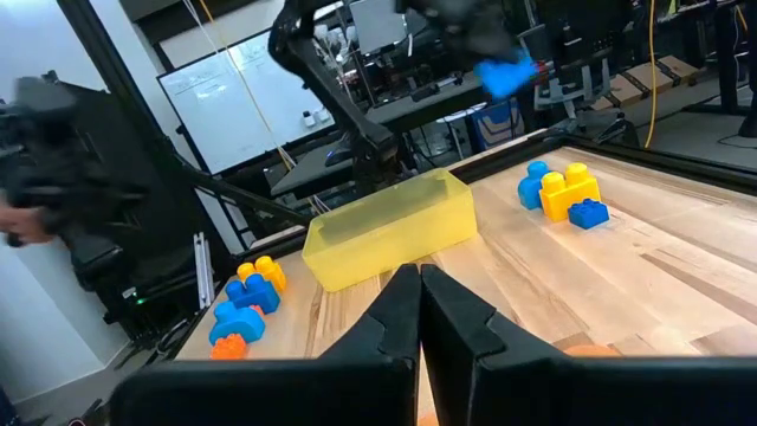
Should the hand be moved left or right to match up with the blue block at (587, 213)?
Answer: Measured against the claw, the blue block at (587, 213) lies right.
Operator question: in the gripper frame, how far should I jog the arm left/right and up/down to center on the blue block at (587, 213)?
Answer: The in-plane displacement from the gripper axis to the blue block at (587, 213) amounts to 227 millimetres right and 102 millimetres down.
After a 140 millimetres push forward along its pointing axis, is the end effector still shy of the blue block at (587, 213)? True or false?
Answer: True
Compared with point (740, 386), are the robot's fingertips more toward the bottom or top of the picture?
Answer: The robot's fingertips are closer to the top edge than point (740, 386).
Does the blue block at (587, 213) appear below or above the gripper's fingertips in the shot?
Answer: In the shot, the blue block at (587, 213) is above the gripper's fingertips.
